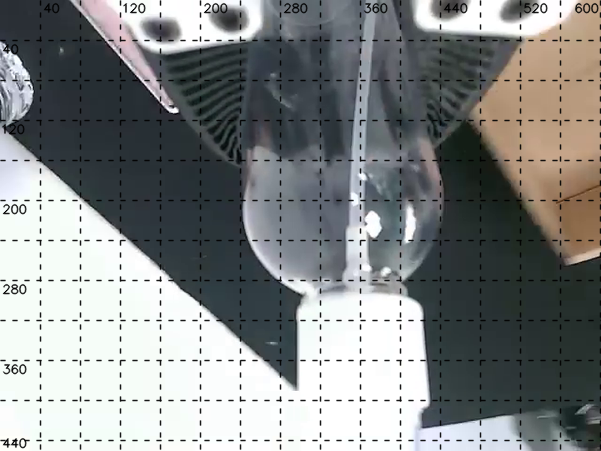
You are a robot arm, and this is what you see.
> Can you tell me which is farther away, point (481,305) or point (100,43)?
Point (481,305)
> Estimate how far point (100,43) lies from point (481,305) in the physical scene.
~13.0 inches
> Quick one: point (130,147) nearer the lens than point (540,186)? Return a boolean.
False
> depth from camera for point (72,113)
~12.1 inches
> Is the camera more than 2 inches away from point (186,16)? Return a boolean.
True
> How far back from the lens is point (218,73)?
~3.6 inches
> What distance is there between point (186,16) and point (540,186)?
~9.9 inches
